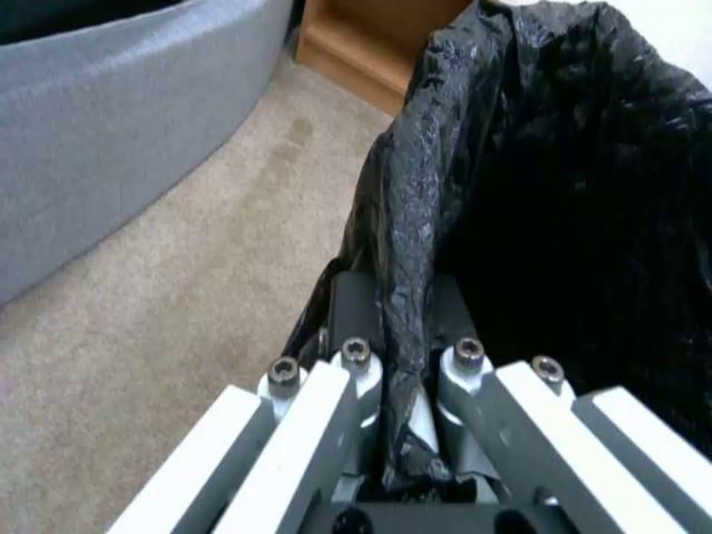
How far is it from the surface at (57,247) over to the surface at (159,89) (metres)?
Estimated: 0.181 metres.
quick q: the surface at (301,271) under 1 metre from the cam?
Yes.
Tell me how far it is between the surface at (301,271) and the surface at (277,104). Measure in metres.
It comes to 0.370 metres.
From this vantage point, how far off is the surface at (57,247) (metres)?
Depth: 0.399 metres.
